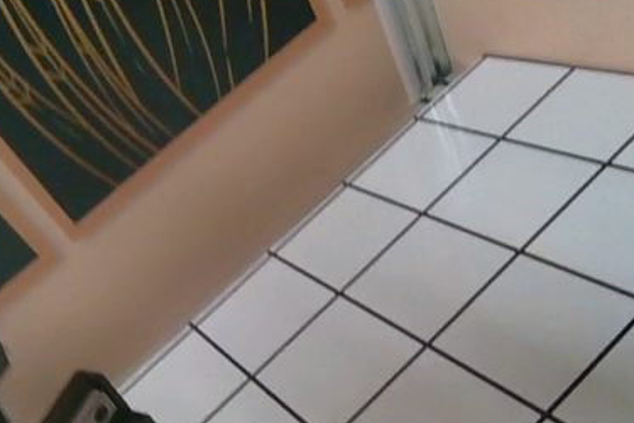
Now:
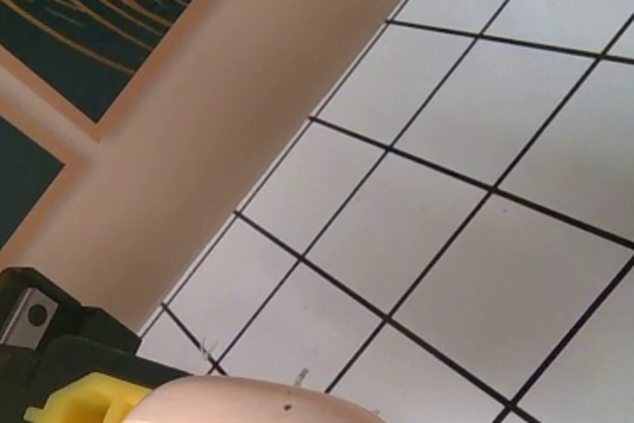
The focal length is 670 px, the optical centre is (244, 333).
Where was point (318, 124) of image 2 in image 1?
[277, 260]
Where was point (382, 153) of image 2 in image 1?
[333, 296]
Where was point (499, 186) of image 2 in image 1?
[433, 343]
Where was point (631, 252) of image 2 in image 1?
[537, 416]
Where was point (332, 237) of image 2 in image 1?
[282, 363]
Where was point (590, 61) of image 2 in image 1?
[511, 254]
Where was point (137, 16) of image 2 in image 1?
[131, 139]
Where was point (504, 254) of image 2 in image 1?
[434, 402]
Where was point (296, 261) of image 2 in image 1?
[247, 379]
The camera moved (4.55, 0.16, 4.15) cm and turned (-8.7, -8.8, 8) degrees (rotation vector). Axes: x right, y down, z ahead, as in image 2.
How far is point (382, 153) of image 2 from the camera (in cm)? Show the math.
Same point in image 1: (333, 296)
Lens distortion: small
Without the rotation = (333, 296) rotated by (8.7, 8.8, -8) degrees = (430, 169)
Parallax in x = 430 - 382 = 48 px
Pixels from centre = 430 - 244 = 186 px
Depth = (focal length * move right - pixels from centre * move ahead) / parallax = (670 * 4.55 - 186 * 4.15) / 48 = (3048.5 - 771.9) / 48 = 2276.6 / 48 = 47.4 cm
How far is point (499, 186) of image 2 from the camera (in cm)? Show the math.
Same point in image 1: (433, 343)
Lens distortion: small
Without the rotation = (433, 343) rotated by (8.7, 8.8, -8) degrees = (545, 202)
Parallax in x = 545 - 499 = 46 px
Pixels from centre = 545 - 244 = 301 px
Depth = (focal length * move right - pixels from centre * move ahead) / parallax = (670 * 4.55 - 301 * 4.15) / 46 = (3048.5 - 1249.15) / 46 = 1799.35 / 46 = 39.1 cm
